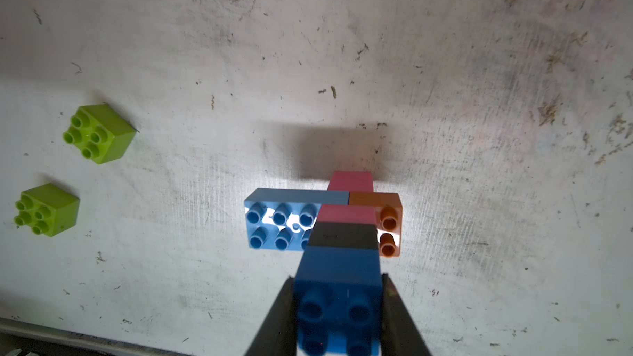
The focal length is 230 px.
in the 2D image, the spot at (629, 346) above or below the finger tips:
below
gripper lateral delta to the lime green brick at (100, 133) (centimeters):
left by 18.3
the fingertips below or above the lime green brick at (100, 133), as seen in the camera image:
below
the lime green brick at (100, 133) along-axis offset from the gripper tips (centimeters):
10.3
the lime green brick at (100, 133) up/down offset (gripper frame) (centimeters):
up by 2.5
